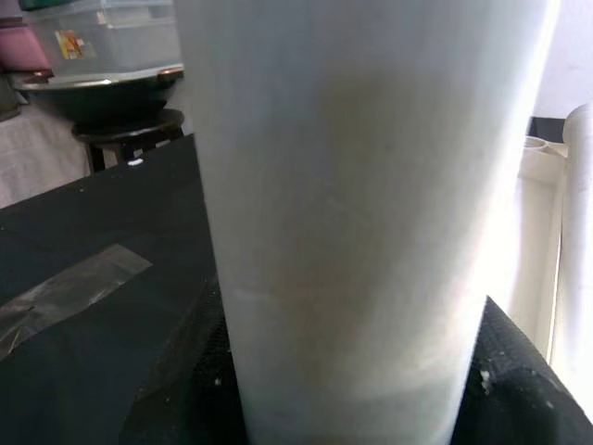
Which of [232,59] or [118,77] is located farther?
[118,77]

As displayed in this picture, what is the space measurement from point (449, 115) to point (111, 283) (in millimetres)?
307

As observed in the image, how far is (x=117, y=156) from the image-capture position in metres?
0.852

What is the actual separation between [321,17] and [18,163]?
3.507 feet

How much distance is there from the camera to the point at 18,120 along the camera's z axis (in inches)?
33.94

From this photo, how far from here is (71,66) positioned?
812 millimetres

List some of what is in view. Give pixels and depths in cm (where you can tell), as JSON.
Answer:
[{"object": "clear plastic storage box", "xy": [102, 38]}, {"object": "leg", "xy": [361, 213], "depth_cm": 5.1}]

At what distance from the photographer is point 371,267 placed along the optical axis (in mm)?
54

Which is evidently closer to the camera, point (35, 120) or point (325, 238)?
point (325, 238)

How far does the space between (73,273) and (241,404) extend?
307 mm

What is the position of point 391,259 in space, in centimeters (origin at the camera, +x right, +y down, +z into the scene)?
(1.3, 0.5, 5.3)

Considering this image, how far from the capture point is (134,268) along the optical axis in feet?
1.021

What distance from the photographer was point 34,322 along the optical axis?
10.44 inches

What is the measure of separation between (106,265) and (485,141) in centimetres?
33.3

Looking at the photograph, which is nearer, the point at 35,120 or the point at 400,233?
the point at 400,233

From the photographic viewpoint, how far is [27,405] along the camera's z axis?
0.683 ft

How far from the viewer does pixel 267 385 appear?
58 mm

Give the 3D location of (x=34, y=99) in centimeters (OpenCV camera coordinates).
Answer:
(-55.0, -25.5, 78.3)
